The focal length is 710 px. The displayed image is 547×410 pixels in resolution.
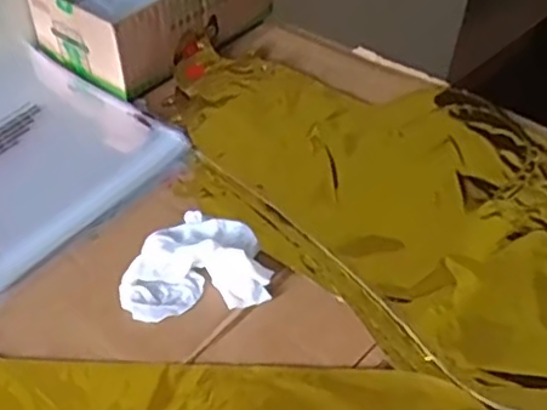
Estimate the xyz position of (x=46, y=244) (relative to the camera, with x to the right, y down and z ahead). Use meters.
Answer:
(-0.162, 0.027, 0.496)

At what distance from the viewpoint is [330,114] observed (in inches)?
23.77

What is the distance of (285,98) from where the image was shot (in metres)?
0.602

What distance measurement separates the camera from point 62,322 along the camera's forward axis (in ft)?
1.465

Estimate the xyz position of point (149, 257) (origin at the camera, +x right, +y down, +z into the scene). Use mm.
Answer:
(-81, 34, 463)

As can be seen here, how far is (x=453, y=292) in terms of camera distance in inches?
18.80

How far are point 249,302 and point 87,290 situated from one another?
0.357 feet

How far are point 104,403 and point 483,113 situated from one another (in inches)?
14.78

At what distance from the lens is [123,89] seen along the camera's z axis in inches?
23.75

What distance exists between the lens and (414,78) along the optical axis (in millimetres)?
633

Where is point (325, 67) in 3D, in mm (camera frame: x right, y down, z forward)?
(41, -115, 657)

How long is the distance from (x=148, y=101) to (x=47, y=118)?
0.464 ft

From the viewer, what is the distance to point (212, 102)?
59.7 centimetres

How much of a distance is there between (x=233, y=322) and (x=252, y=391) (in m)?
0.053

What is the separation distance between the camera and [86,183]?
729 mm

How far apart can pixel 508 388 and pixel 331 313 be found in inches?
4.35

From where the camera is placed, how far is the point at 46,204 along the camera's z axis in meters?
0.716

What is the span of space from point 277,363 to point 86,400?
11.8 cm
